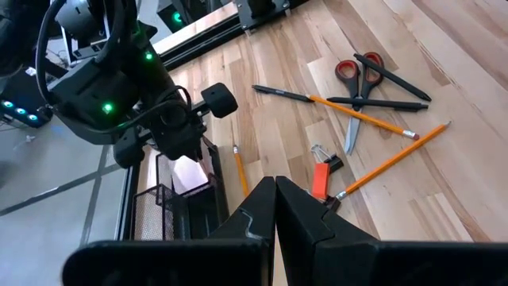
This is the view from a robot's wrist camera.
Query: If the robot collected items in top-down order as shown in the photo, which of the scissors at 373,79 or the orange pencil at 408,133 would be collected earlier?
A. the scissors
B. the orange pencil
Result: A.
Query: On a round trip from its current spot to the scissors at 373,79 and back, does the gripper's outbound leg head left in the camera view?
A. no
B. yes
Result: A.
